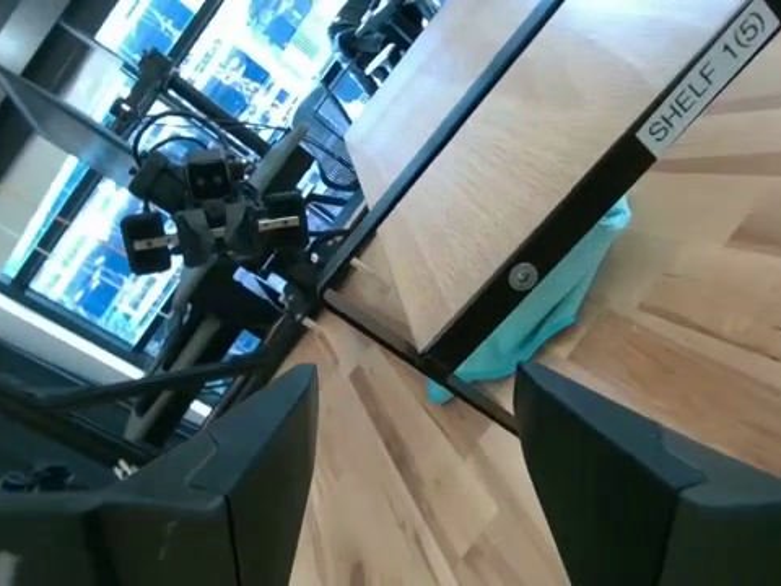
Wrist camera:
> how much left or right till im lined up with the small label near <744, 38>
right 7.2 cm
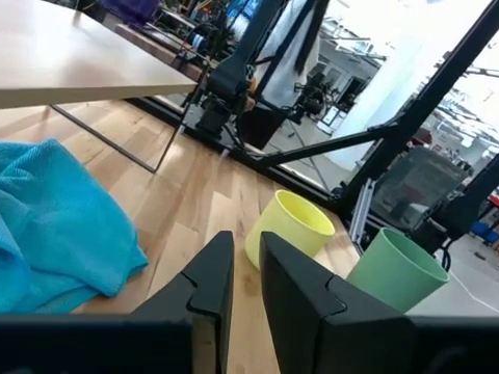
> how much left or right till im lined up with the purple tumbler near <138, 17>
left 10.1 cm
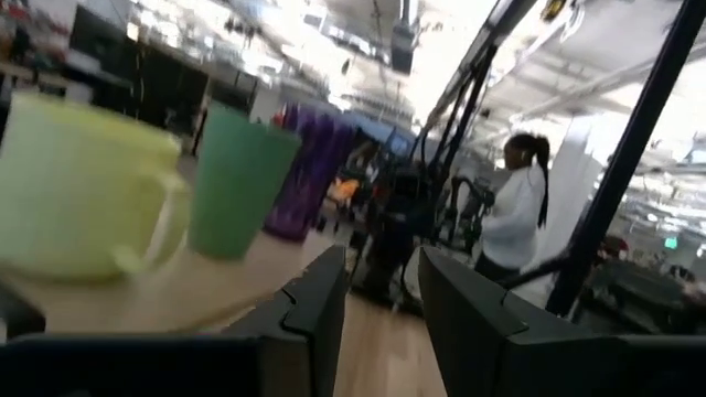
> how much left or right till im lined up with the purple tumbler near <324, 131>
left 4.8 cm
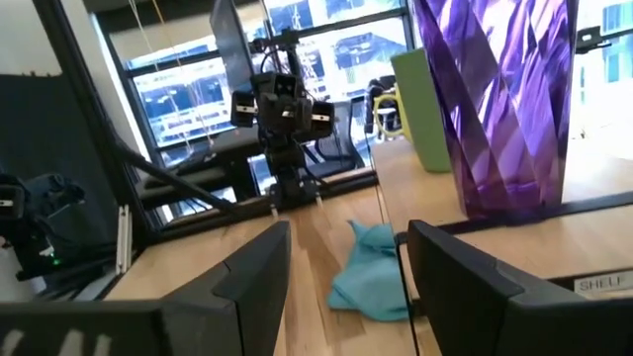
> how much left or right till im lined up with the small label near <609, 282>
right 12.3 cm
